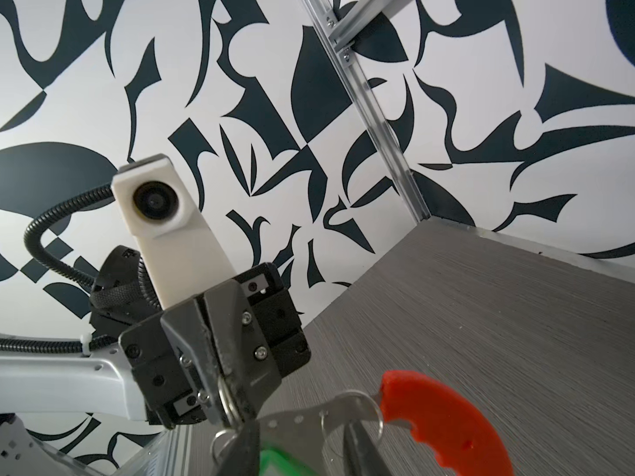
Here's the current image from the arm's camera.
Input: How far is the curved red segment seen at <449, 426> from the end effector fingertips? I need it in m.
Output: The distance separating the curved red segment seen at <449, 426> from the fingertips is 0.053 m.
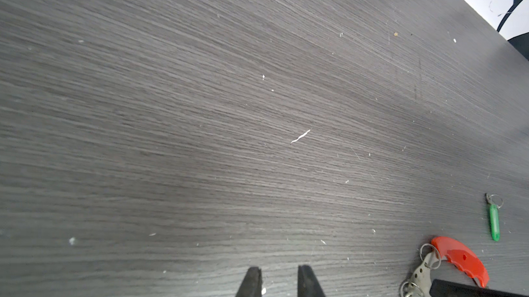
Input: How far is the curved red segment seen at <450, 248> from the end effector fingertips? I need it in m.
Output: The distance separating the curved red segment seen at <450, 248> from the fingertips is 0.262 m.
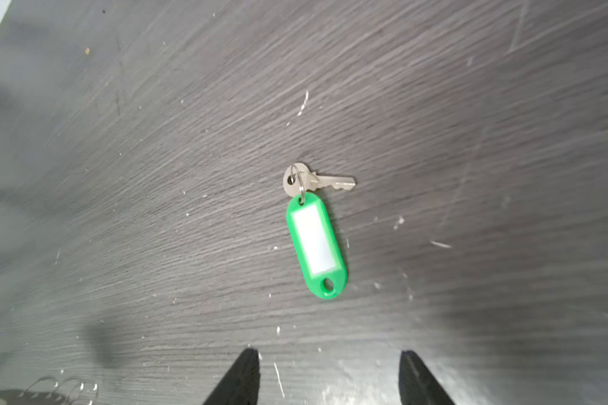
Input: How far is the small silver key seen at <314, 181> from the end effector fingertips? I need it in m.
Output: The distance separating the small silver key seen at <314, 181> from the fingertips is 0.073 m.
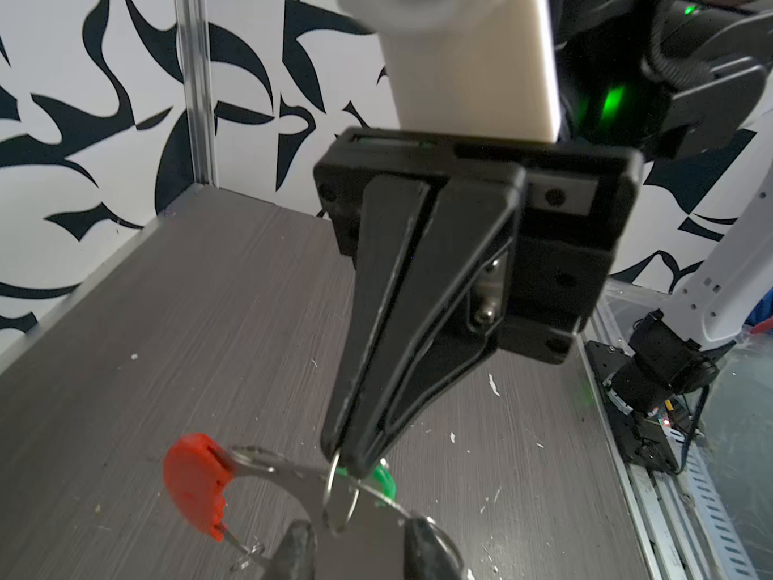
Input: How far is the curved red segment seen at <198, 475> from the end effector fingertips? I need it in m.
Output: The distance separating the curved red segment seen at <198, 475> from the fingertips is 0.056 m.
